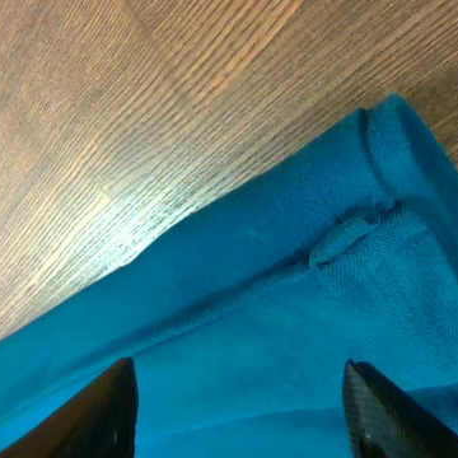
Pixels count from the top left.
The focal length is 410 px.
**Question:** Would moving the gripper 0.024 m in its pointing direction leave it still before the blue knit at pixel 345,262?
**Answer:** yep

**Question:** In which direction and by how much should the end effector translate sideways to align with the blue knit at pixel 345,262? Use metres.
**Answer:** right 0.031 m

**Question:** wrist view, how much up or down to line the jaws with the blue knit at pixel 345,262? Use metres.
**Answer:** up 0.004 m

